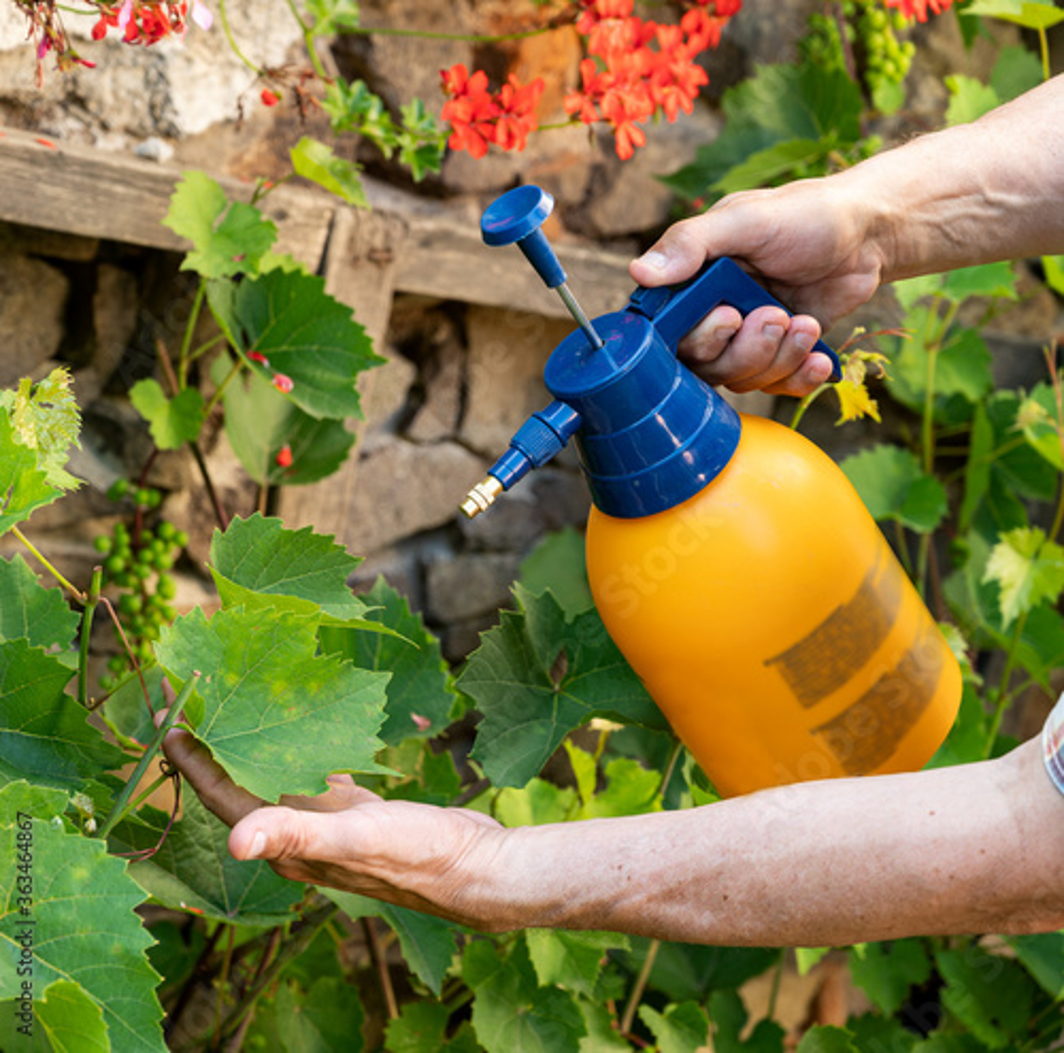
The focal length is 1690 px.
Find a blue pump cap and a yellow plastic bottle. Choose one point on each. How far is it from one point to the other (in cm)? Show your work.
Blue pump cap: at (641, 418), depth ≈ 76.4 cm
Yellow plastic bottle: at (728, 549), depth ≈ 77.2 cm
Gap in the image plane ≈ 7.2 cm
Depth gap = 77.2 - 76.4 = 0.8 cm
Distance = √(gap in the image plane² + depth gap²) = √(7.2² + 0.8²) = 7.2 cm
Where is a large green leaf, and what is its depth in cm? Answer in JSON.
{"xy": [275, 700], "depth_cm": 72.6}
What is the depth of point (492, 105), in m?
1.04
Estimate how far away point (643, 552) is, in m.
0.78
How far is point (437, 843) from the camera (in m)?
0.72
